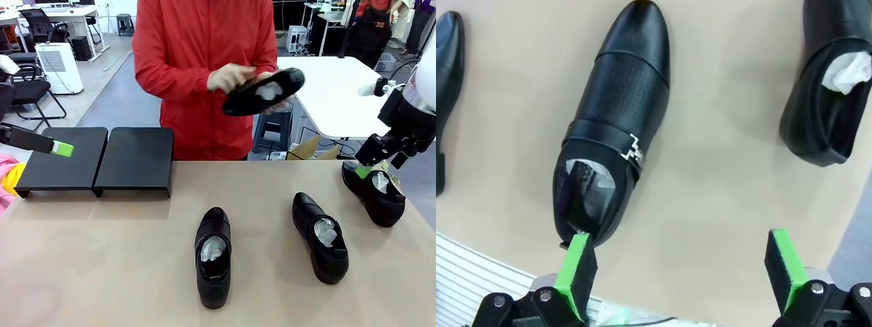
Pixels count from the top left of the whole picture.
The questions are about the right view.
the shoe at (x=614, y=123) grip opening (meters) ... 0.083
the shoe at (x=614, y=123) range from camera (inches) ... 11.7
